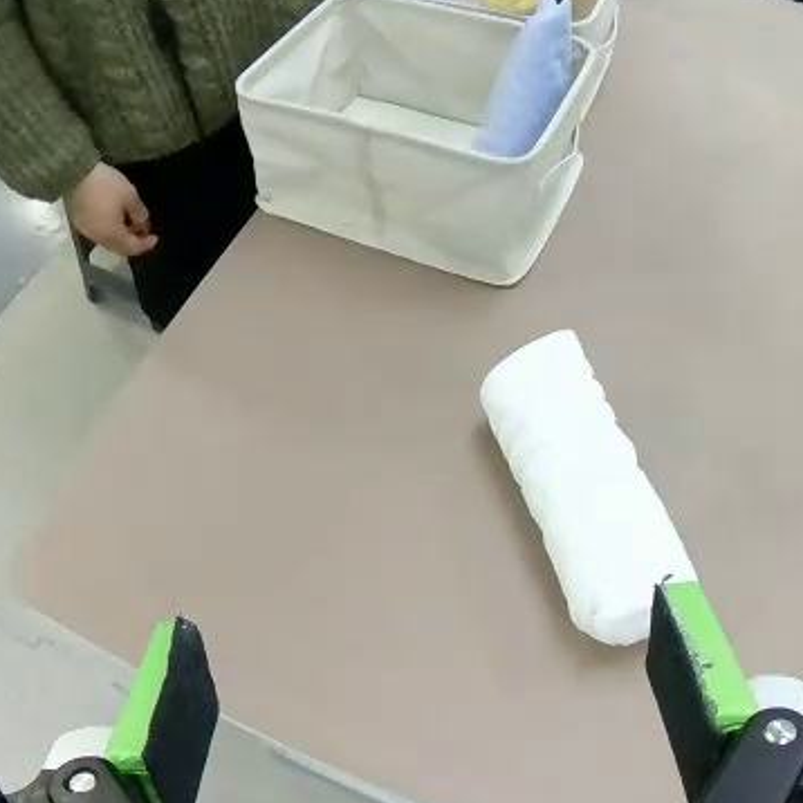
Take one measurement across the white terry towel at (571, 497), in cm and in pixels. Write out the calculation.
Physical size ≈ 7.8 cm
Edges: (533, 515), (638, 468)
Size in the image = √((638 - 533)² + (515 - 468)²) = 115 px
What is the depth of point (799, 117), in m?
0.84
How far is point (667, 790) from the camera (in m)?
0.46
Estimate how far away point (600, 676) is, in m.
0.51
